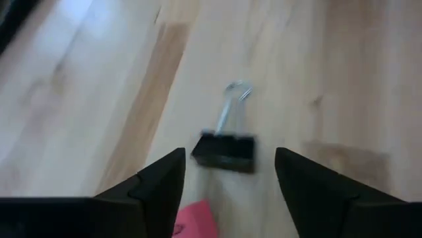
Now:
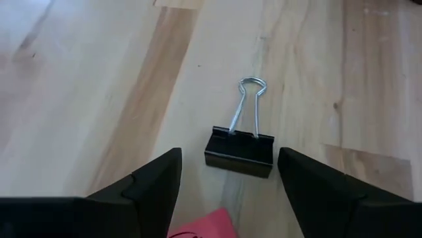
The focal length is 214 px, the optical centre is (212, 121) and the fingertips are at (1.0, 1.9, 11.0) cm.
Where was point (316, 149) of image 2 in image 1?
[295, 145]
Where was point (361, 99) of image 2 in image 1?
[340, 95]
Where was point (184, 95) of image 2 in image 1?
[178, 102]
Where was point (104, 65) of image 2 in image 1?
[115, 78]
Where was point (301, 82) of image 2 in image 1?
[281, 83]
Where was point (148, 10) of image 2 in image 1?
[150, 29]
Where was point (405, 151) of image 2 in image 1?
[385, 144]
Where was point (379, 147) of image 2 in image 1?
[357, 142]
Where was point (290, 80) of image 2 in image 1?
[271, 81]
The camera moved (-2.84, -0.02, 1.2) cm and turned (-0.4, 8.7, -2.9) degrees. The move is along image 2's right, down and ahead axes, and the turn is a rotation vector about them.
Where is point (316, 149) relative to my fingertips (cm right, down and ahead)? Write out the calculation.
In image 1: (295, 145)
Lens distortion: small
Corrected for the turn = (295, 145) rotated by (0.4, -8.7, 2.9) degrees = (258, 146)
Disparity in x = 258 - 316 = -58 px
Pixels from centre = 258 - 212 = 46 px
Depth = (focal length × move right - pixels from centre × move ahead) / disparity = (214 × (-2.84) - 46 × 1.2) / (-58) = (-607.76 - 55.2) / (-58) = -662.96 / (-58) = 11.4 cm
Right of the camera = (x - centre x) × depth / focal length = (316 - 212) × 11.4 / 214 = 5.5 cm
Down from the camera = (y - centre y) × depth / focal length = (149 - 121) × 11.4 / 214 = 1.5 cm
Offset = (right, down, depth) - fingertips = (5.5, 1.5, 11.4) - (1.0, 1.9, 11.0) = (4.5, -0.4, 0.4) cm
Between the fingers? maybe
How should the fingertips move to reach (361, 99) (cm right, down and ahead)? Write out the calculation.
In image 1: (340, 95)
Lens distortion: small
Corrected for the turn = (340, 95) rotated by (0.4, -8.7, 2.9) degrees = (300, 101)
Disparity in x = 300 - 361 = -61 px
Pixels from centre = 300 - 212 = 88 px
Depth = (focal length × move right - pixels from centre × move ahead) / disparity = (214 × (-2.84) - 88 × 1.2) / (-61) = (-607.76 - 105.6) / (-61) = -713.36 / (-61) = 11.7 cm
Right of the camera = (x - centre x) × depth / focal length = (361 - 212) × 11.7 / 214 = 8.1 cm
Down from the camera = (y - centre y) × depth / focal length = (99 - 121) × 11.7 / 214 = -1.2 cm
Offset = (right, down, depth) - fingertips = (8.1, -1.2, 11.7) - (1.0, 1.9, 11.0) = (7.1, -3.1, 0.7) cm
Between the fingers? no
